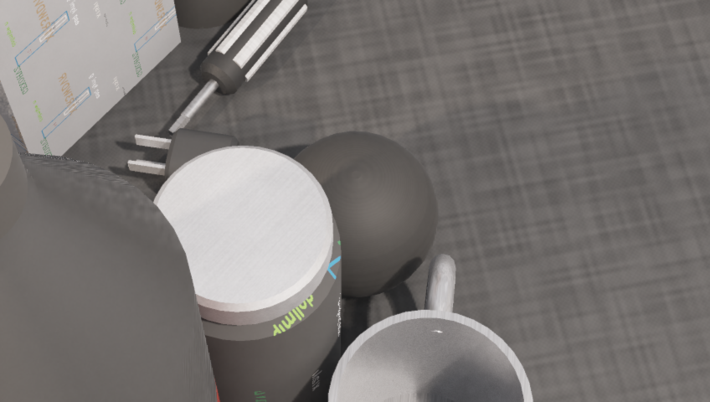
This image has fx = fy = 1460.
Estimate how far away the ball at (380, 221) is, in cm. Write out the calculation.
Physical size: about 6.3 cm
Edge pixels: (349, 132), (401, 282)
Size in pixels = sqrt((401 - 349)^2 + (282 - 132)^2) = 159 px
Distance = focal length * physical size / size in pixels = 1460 * 6.3 / 159 = 57.8 cm
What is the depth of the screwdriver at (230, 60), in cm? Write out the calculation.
Physical size: about 2.2 cm
Edge pixels: (213, 46), (251, 77)
Size in pixels = sqrt((251 - 213)^2 + (77 - 46)^2) = 49 px
Distance = focal length * physical size / size in pixels = 1460 * 2.2 / 49 = 65.6 cm
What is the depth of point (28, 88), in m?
0.586
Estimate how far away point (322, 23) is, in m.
0.677
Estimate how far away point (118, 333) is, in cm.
33.4
